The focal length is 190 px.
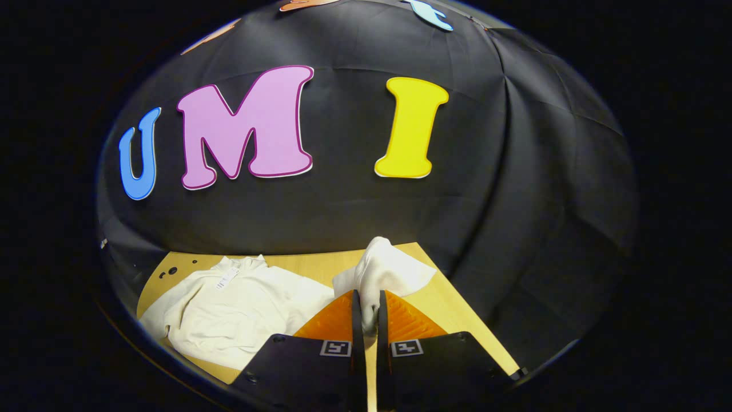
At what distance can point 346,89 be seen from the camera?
1.101 feet

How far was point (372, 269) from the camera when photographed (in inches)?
6.02

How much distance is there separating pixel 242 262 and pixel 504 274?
0.96 metres

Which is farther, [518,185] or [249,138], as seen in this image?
[518,185]

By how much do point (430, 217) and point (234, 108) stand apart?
70.1 cm

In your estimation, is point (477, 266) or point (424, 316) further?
point (477, 266)

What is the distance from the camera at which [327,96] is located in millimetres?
335

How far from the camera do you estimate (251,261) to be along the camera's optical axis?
0.51 metres

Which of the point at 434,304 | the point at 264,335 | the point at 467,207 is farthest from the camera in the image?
the point at 467,207

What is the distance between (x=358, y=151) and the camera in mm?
429

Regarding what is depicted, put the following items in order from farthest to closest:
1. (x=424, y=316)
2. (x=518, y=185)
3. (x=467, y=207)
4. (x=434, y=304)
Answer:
(x=467, y=207)
(x=518, y=185)
(x=434, y=304)
(x=424, y=316)

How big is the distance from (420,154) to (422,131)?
2.83 inches

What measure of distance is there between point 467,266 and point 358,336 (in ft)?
2.48

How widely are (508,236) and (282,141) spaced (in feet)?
2.54

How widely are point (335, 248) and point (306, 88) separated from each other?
1.765ft

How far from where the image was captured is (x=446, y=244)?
693mm

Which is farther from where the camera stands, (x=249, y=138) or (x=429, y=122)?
(x=429, y=122)

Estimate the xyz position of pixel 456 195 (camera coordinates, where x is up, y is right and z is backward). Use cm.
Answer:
(5.9, 31.6, -59.3)

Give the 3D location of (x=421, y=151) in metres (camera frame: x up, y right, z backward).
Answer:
(0.184, 0.151, -0.468)

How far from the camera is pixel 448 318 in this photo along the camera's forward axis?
1.153 feet

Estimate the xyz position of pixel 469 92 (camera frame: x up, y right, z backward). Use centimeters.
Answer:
(41.9, 31.9, -39.1)

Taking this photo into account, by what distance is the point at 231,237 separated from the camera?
46.7 centimetres

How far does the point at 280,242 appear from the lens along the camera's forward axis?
1.741ft
